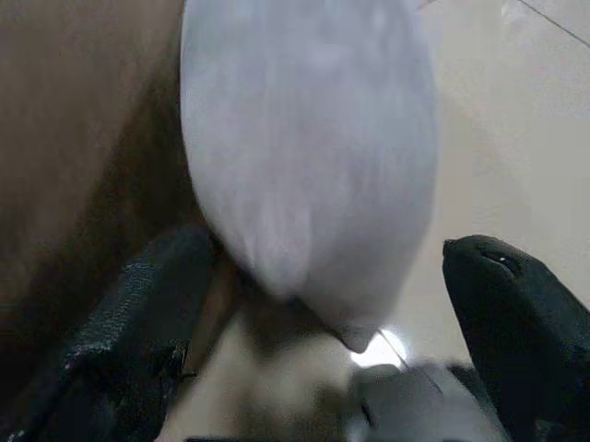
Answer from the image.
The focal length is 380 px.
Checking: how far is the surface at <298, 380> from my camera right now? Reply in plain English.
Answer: The camera sees the surface at <298, 380> at a depth of 46.2 centimetres.
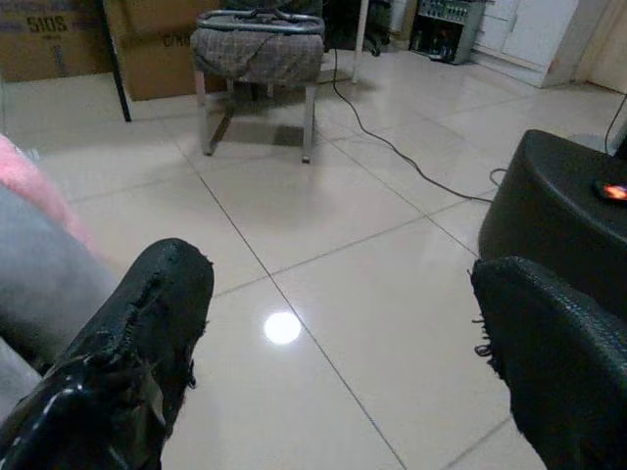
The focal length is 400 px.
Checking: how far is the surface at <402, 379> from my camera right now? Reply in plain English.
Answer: The camera sees the surface at <402, 379> at a depth of 82.9 centimetres.
